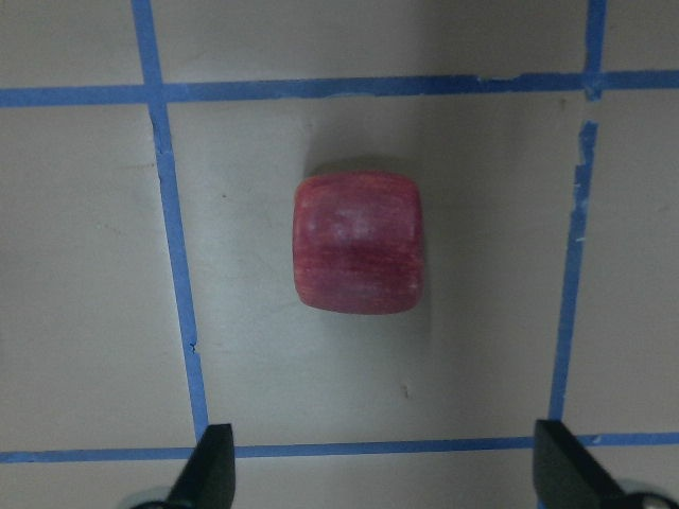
Query: With a tolerance of 3 centimeters, is the gripper pointed at the red apple?
Result: Nope.
Query: How far does the hand need to go straight ahead to be even with the red apple in centimetres?
Result: Estimated 8.1 centimeters.
